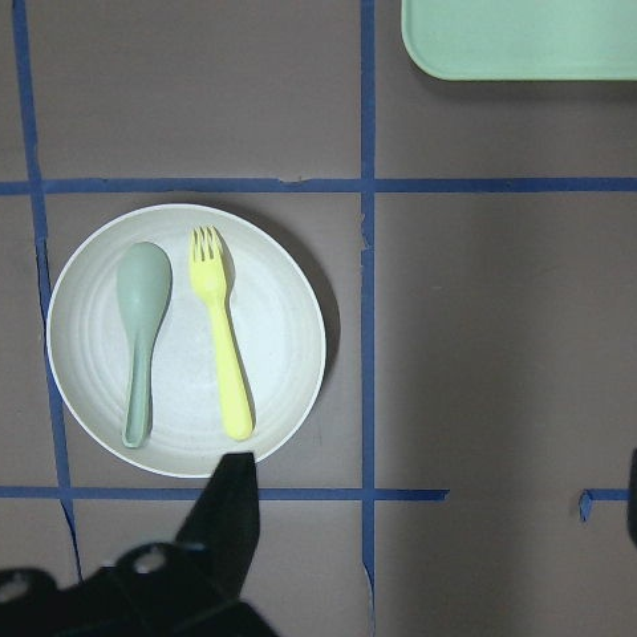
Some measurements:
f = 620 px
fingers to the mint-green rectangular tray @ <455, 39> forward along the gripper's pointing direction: 0.30 meters
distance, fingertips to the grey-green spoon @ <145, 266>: 0.35 meters
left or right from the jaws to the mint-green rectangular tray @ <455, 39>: Right
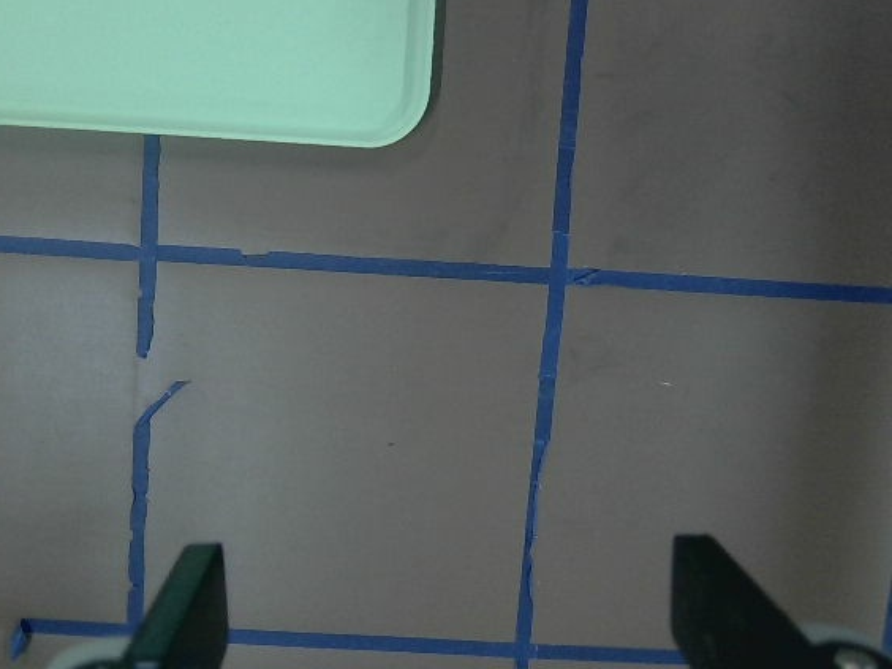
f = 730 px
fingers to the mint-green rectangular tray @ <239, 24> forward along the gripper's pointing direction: 0.27 meters
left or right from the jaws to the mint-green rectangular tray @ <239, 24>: Left
